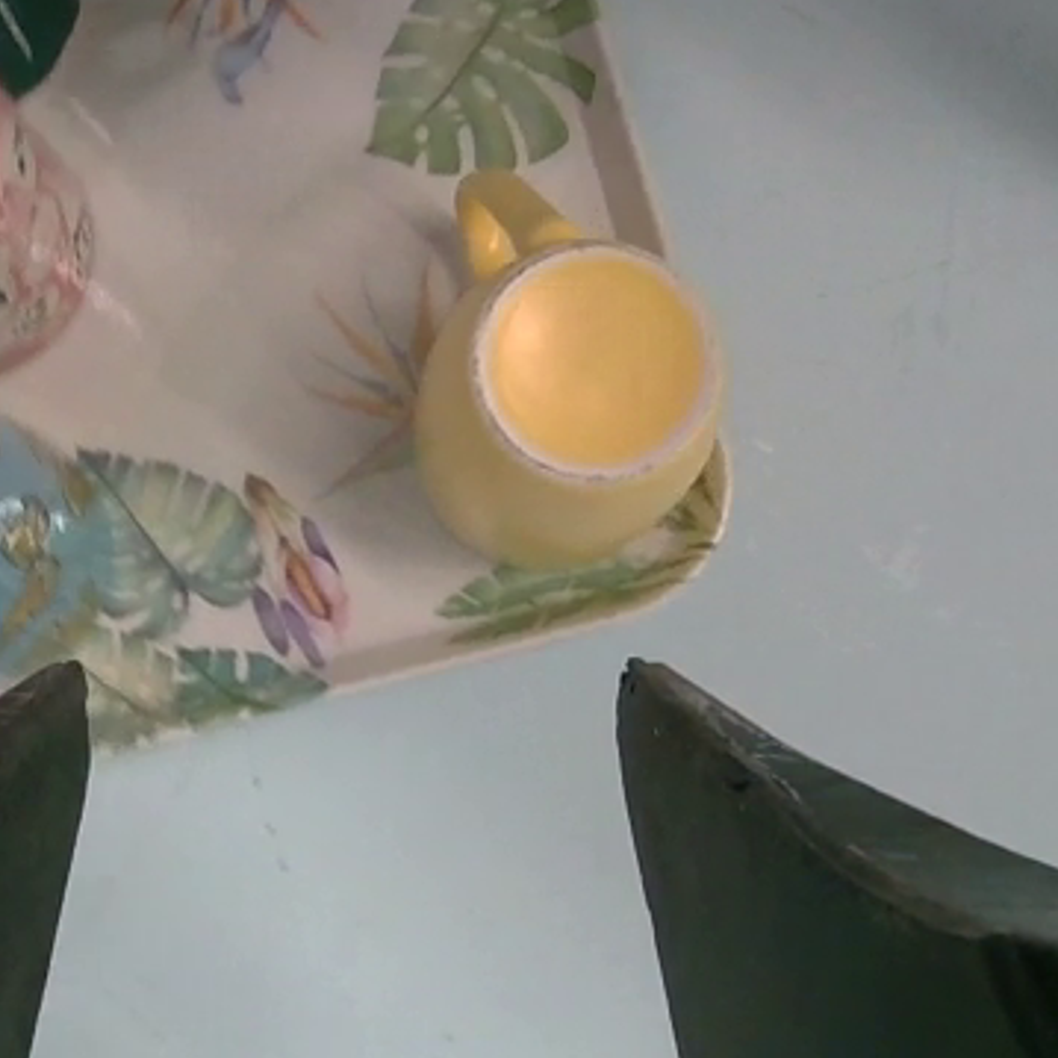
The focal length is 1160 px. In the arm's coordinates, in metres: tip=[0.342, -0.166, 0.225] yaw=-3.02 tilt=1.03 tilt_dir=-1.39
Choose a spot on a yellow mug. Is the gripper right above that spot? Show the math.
Yellow mug: at (570, 405)
Spot straight below the gripper: (430, 705)
Error right in the image ≈ 0.036 m
Error up in the image ≈ 0.066 m
Image right, in the arm's axes = (cos(yaw), sin(yaw)) = (cos(-3.02), sin(-3.02)) = (-0.993, -0.121)
Image up, in the arm's axes = (-sin(yaw), cos(yaw)) = (0.121, -0.993)
Move = error right × image right + error up × image up = 0.036 × (-0.993, -0.121) + 0.066 × (0.121, -0.993) = (-0.028, -0.070) m
Target = tip + move = (0.342, -0.166) + (-0.028, -0.070) = (0.314, -0.236) m
Distance to move = √((-0.028)² + (-0.070)²) = 0.075 m
Lined up (within 0.02 m)? 0.075 ≥ 0.02, so no
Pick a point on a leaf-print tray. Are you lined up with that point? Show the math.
Leaf-print tray: at (361, 27)
Spot straight below the gripper: (430, 705)
Error right in the image ≈ -0.019 m
Error up in the image ≈ 0.220 m
Image right, in the arm's axes = (cos(yaw), sin(yaw)) = (cos(-3.02), sin(-3.02)) = (-0.993, -0.121)
Image up, in the arm's axes = (-sin(yaw), cos(yaw)) = (0.121, -0.993)
Move = error right × image right + error up × image up = -0.019 × (-0.993, -0.121) + 0.220 × (0.121, -0.993) = (0.045, -0.216) m
Target = tip + move = (0.342, -0.166) + (0.045, -0.216) = (0.387, -0.382) m
Distance to move = √(0.045² + (-0.216)²) = 0.221 m
Lined up (within 0.02 m)? 0.221 ≥ 0.02, so no
